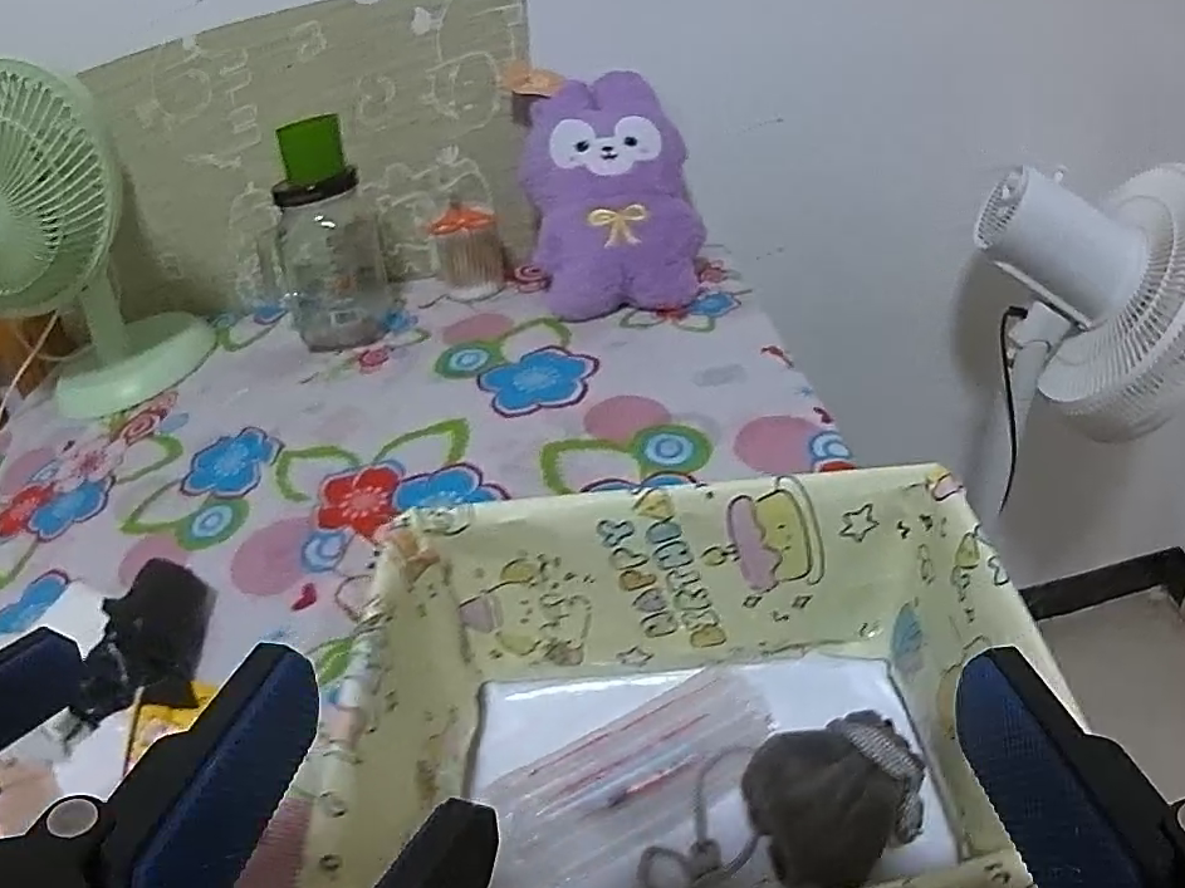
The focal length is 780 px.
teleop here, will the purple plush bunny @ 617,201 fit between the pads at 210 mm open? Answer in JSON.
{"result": true}

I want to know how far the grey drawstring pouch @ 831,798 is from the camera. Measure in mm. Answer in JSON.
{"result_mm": 212}

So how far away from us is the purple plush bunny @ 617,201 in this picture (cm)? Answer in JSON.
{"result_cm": 58.4}

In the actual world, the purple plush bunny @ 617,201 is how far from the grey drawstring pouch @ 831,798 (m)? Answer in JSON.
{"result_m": 0.477}

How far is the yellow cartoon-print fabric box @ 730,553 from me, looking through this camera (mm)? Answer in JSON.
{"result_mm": 267}

